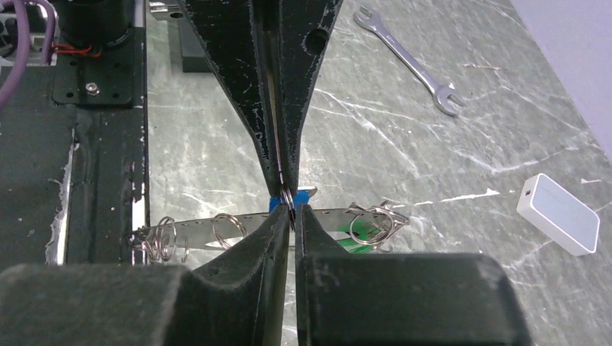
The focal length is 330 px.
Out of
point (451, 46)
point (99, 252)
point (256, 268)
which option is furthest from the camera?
point (451, 46)

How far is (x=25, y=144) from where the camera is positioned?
0.298 m

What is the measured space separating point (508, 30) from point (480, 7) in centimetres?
7.0

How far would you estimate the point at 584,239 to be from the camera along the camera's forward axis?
0.424 metres

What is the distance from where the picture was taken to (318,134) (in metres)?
0.400

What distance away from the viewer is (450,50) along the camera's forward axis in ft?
1.809

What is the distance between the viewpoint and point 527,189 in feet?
1.475

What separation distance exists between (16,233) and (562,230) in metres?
0.588

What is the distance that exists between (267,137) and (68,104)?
0.297m

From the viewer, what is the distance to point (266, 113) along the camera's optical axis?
0.121 metres

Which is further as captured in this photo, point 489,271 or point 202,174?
point 202,174

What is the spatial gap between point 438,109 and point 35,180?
48.3 cm

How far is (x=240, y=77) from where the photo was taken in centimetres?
10.8

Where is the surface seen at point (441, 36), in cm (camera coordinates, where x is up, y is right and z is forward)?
(23.4, 23.4, 56.2)

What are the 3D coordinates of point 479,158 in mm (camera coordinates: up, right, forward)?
(20, 244, 462)

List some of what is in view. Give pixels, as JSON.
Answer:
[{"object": "green key", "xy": [362, 231]}, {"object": "keyring", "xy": [286, 198]}]

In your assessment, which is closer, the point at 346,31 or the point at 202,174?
the point at 202,174

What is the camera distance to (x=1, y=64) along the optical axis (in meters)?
0.323
